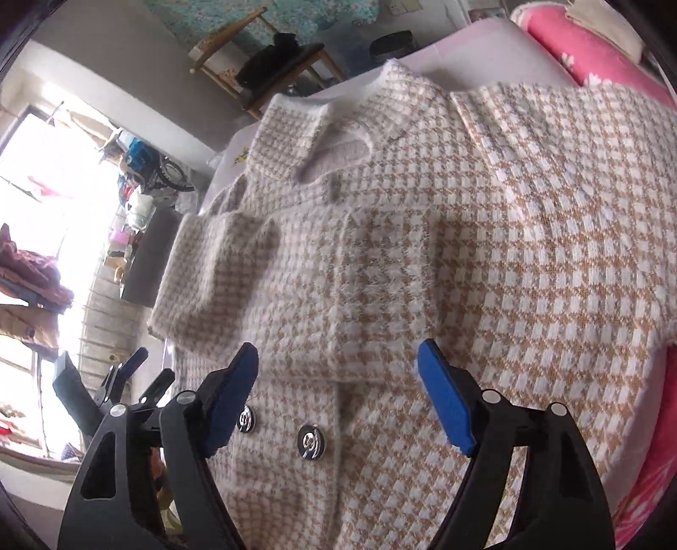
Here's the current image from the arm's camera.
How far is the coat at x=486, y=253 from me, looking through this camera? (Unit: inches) Looking through the camera, the coat at x=486, y=253 is about 5.0 in away.
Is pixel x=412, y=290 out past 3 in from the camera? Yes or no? Yes.
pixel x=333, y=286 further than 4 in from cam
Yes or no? Yes.
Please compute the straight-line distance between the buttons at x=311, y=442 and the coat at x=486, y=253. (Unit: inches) The actual distance between the buttons at x=311, y=442 and the coat at x=486, y=253 is close to 6.1 in.
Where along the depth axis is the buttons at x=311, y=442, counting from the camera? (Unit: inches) Along the camera's viewing axis, the buttons at x=311, y=442 is 5.6 in out.
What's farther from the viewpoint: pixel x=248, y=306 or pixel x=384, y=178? Of pixel x=248, y=306 and pixel x=384, y=178, the one with the larger depth is pixel x=248, y=306.
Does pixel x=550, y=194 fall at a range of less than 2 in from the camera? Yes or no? No.
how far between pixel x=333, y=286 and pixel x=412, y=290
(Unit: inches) Between pixel x=333, y=286 and pixel x=412, y=290, the distance is 2.0 in.
